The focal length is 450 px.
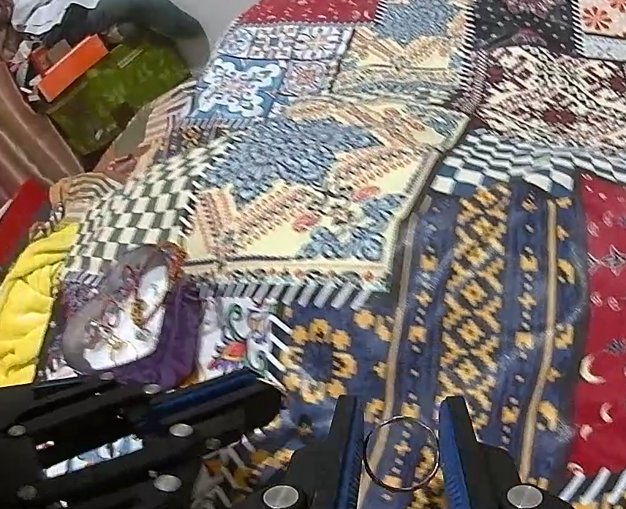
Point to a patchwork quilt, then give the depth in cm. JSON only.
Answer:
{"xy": [555, 271], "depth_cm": 18.4}

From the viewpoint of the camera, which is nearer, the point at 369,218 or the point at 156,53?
the point at 369,218

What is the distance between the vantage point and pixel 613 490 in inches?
4.21

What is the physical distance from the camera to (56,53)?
1.364 meters

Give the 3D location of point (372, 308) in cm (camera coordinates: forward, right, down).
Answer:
(21.9, 2.9, 2.7)

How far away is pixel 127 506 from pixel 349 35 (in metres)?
0.639

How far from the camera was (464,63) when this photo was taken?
50.0cm

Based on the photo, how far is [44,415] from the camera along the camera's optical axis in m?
0.160

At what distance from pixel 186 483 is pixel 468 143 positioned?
308mm

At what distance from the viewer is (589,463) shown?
0.123 m

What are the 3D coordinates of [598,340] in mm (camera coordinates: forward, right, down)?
(155, 115, 34)

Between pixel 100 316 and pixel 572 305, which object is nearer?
pixel 572 305

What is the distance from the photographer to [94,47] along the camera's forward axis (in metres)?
1.367

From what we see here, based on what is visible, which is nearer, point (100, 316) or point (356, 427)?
point (356, 427)

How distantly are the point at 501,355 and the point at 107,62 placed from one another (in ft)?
5.603

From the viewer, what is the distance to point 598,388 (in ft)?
0.459

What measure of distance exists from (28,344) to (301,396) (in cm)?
48.3

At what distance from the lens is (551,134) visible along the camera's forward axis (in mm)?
365

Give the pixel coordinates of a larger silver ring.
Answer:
(401, 452)
